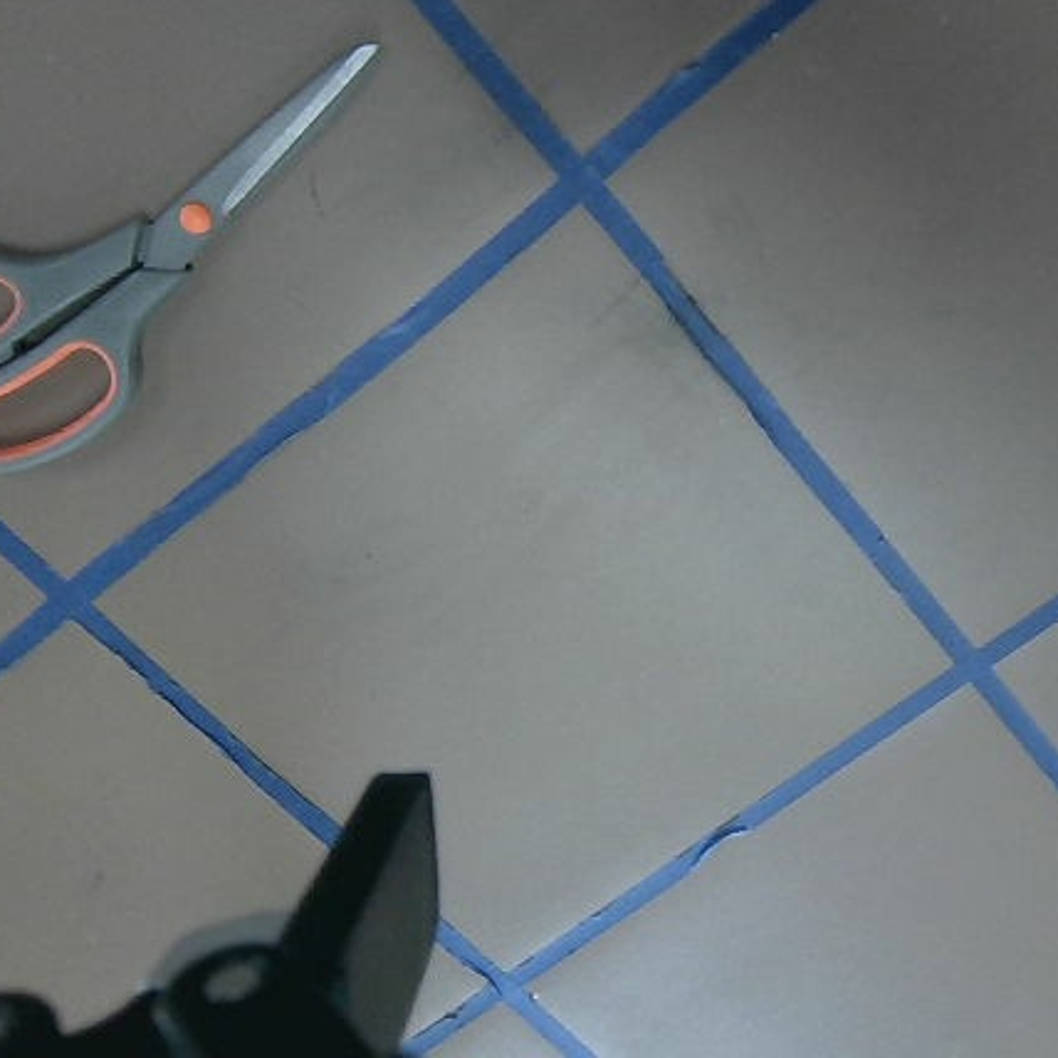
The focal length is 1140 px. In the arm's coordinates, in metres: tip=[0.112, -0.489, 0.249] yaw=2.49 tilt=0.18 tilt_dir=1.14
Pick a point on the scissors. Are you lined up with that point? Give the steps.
Scissors: at (67, 315)
Going straight down, the gripper lands at: (693, 434)
Error right in the picture ≈ -0.196 m
Error up in the picture ≈ 0.049 m
Picture right, in the arm's axes = (cos(yaw), sin(yaw)) = (cos(2.49), sin(2.49)) = (-0.795, 0.606)
Picture up, in the arm's axes = (-sin(yaw), cos(yaw)) = (-0.606, -0.795)
Move = error right · picture right + error up · picture up = -0.196 · (-0.795, 0.606) + 0.049 · (-0.606, -0.795) = (0.126, -0.158) m
Target = tip + move = (0.112, -0.489) + (0.126, -0.158) = (0.238, -0.647) m
Length of the move = √(0.126² + (-0.158)²) = 0.202 m
Lined up (within 0.02 m)? 0.202 ≥ 0.02, so no
